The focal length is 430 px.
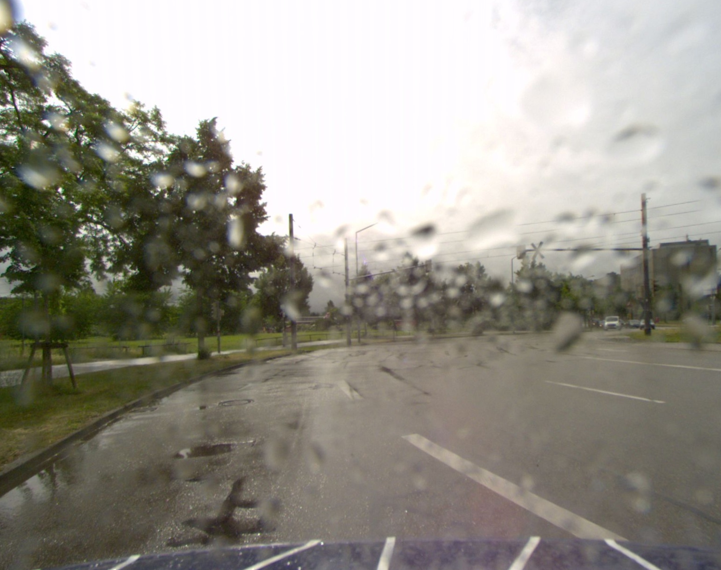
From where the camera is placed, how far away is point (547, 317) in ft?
232

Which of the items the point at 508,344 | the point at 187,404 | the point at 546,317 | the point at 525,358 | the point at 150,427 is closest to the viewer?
the point at 150,427

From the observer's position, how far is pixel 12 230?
9183 millimetres

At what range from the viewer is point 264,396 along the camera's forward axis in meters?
10.2

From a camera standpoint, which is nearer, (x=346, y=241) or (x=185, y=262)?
(x=185, y=262)

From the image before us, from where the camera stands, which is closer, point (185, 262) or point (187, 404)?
point (187, 404)

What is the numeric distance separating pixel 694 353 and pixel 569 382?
8.49 meters

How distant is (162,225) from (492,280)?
3858 cm

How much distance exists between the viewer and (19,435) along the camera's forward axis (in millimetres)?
6996

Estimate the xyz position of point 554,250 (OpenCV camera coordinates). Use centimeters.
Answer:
(1289, -223, 2759)

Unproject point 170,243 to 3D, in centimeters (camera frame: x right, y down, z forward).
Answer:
(-766, -160, 1831)

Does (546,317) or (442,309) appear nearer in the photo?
(442,309)

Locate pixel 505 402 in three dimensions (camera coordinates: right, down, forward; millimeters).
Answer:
(2839, 2279, 7926)

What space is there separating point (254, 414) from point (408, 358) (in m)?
11.7

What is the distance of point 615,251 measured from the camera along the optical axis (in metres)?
26.0

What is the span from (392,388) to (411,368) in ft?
14.0

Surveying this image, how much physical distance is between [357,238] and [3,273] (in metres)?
28.8

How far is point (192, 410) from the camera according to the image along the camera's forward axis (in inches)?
360

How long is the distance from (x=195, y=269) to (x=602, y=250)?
23479 millimetres

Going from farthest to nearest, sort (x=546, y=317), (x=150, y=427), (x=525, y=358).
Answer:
(x=546, y=317) > (x=525, y=358) > (x=150, y=427)

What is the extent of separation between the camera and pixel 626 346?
19086 millimetres

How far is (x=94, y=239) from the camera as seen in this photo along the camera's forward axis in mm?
19966

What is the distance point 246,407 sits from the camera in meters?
8.99
